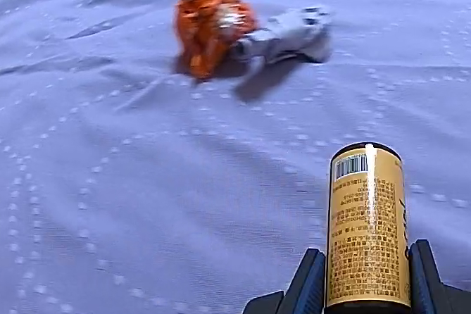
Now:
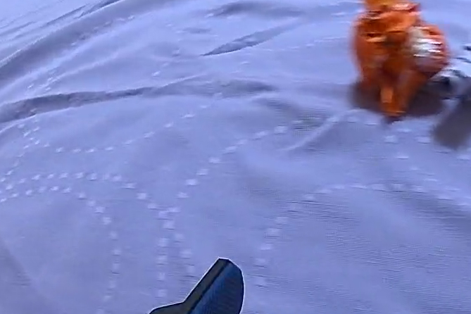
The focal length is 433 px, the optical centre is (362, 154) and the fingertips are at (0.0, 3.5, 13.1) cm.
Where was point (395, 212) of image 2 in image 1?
[191, 151]
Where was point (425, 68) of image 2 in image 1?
[229, 37]
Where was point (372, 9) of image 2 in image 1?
out of view
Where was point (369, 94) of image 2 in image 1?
[186, 61]
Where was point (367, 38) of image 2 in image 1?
[185, 14]
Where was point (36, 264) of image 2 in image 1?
out of view
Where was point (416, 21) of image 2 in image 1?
out of view
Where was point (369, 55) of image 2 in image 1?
[186, 28]
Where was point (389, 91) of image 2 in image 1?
[198, 57]
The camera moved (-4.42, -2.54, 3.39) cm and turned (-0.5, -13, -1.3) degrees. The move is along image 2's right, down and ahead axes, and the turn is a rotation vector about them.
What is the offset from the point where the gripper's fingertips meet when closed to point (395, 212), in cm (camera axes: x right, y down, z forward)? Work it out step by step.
Same point in image 1: (191, 151)
Lens distortion: too large to triangulate
Depth by eye ≈ 15.6 cm
Right of the camera = (x − centre x) × depth ÷ focal length = (395 − 362) × 15.6 ÷ 433 = 1.2 cm
Down from the camera = (y − centre y) × depth ÷ focal length = (212 − 154) × 15.6 ÷ 433 = 2.1 cm
From the fingertips = (right, down, depth) − fingertips = (1.2, 2.1, 15.6) − (0.0, 3.5, 13.1) = (1.2, -1.4, 2.5) cm
Between the fingers? no
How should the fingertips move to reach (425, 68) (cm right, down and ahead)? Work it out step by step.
Same point in image 1: (229, 37)
Lens distortion: too large to triangulate
Depth by eye ≈ 18.2 cm
Right of the camera = (x − centre x) × depth ÷ focal length = (425 − 362) × 18.2 ÷ 433 = 2.6 cm
Down from the camera = (y − centre y) × depth ÷ focal length = (68 − 154) × 18.2 ÷ 433 = -3.6 cm
From the fingertips = (right, down, depth) − fingertips = (2.6, -3.6, 18.2) − (0.0, 3.5, 13.1) = (2.6, -7.1, 5.1) cm
Between the fingers? no
